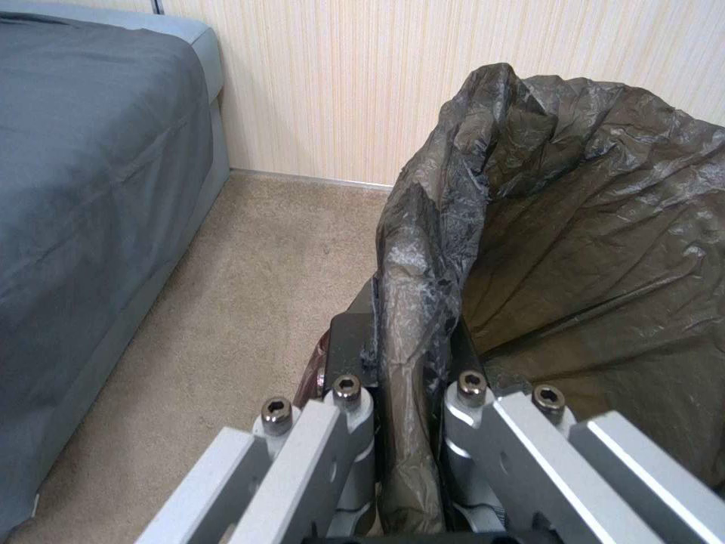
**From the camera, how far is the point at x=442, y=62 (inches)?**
30.6 inches.

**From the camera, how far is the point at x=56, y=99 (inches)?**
20.9 inches.

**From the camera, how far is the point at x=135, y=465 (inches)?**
21.5 inches.

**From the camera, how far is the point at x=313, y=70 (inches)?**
32.4 inches.

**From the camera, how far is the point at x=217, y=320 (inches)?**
27.8 inches.

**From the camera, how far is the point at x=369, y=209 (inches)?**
35.9 inches.

